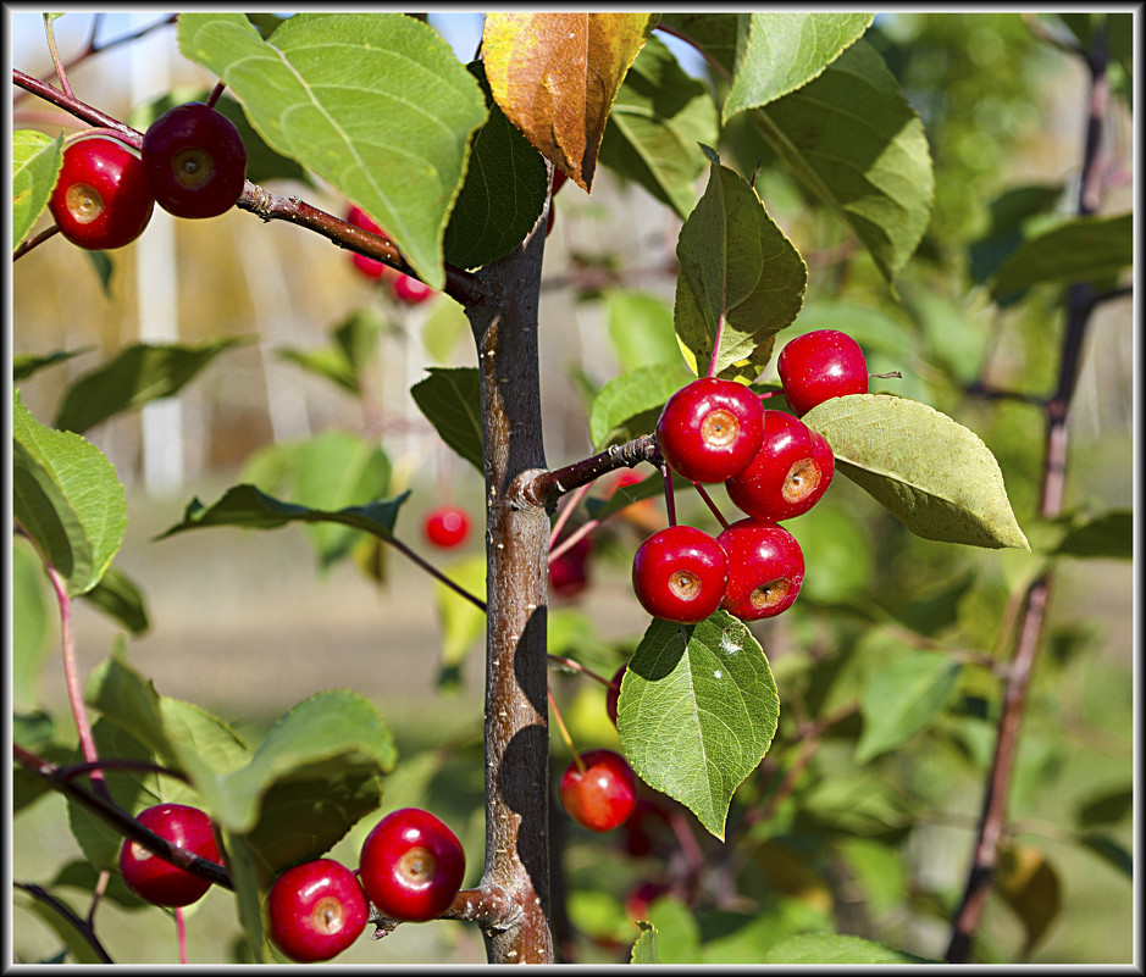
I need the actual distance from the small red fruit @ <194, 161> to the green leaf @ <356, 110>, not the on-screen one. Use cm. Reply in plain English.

Between the small red fruit @ <194, 161> and the green leaf @ <356, 110>, the distance is 3.6 centimeters.

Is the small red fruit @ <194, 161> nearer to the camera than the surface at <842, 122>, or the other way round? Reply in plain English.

Depth-wise, of the surface at <842, 122> and the small red fruit @ <194, 161>, the nearer is the small red fruit @ <194, 161>.

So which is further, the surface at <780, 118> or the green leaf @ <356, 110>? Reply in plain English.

Depth comparison of the surface at <780, 118> and the green leaf @ <356, 110>: the farther is the surface at <780, 118>.

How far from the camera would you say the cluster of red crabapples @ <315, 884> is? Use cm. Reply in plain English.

Relative to the camera, the cluster of red crabapples @ <315, 884> sits at a depth of 25.7 centimeters.

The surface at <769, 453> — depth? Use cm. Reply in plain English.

The distance between the lens and the surface at <769, 453> is 25.6 centimeters.

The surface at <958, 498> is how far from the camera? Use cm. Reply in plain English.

In this image, the depth of the surface at <958, 498> is roughly 25.7 centimeters.

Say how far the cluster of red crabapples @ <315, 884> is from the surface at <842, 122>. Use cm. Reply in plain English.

Taking depth into account, the cluster of red crabapples @ <315, 884> and the surface at <842, 122> are 21.0 centimeters apart.

